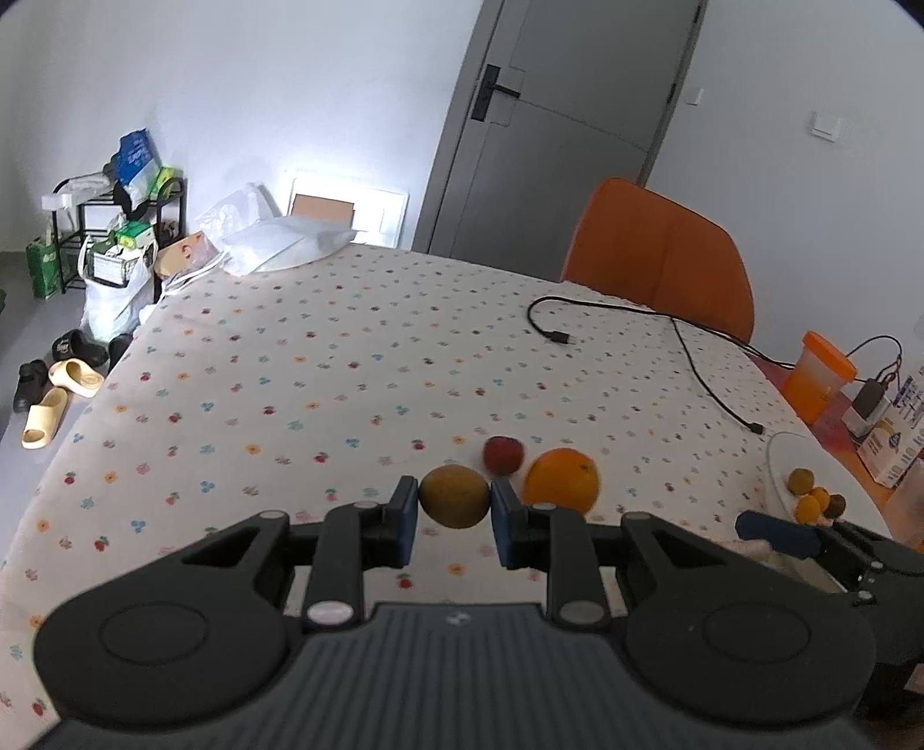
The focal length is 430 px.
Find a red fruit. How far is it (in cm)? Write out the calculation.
Location: (502, 454)
Edges: (482, 456), (524, 456)
Span in the image = 524 - 482 = 42 px
Physical span ≈ 2.4 cm
Distance from the camera = focal length * physical span / span in the image = 430 * 2.4 / 42 = 24.6 cm
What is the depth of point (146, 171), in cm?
116.7
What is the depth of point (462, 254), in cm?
174.8
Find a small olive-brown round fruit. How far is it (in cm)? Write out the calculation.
Location: (454, 493)
Edges: (454, 464), (454, 528)
Span in the image = 528 - 464 = 64 px
Physical span ≈ 2.2 cm
Distance from the camera = focal length * physical span / span in the image = 430 * 2.2 / 64 = 14.8 cm
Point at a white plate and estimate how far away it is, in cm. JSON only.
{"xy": [790, 452], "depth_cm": 31.1}
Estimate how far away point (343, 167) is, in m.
1.476
